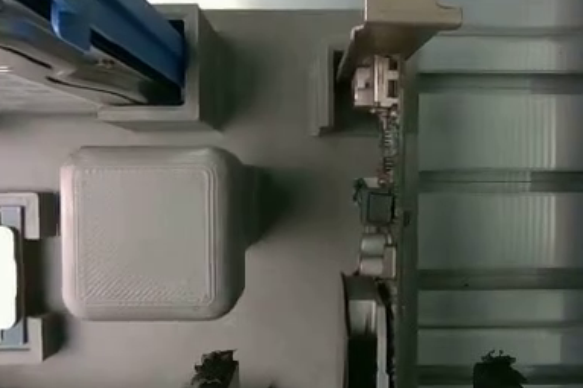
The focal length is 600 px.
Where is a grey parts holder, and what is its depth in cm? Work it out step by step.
Location: (157, 219)
Endpoints: (63, 234), (248, 234)
Span in pixels = 248 − 63 = 185 px
True span ≈ 3.0 cm
Distance = focal length × true span / span in pixels = 600 × 3.0 / 185 = 9.7 cm
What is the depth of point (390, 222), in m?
0.162
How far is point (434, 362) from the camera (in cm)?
24.5
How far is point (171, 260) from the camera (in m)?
0.096
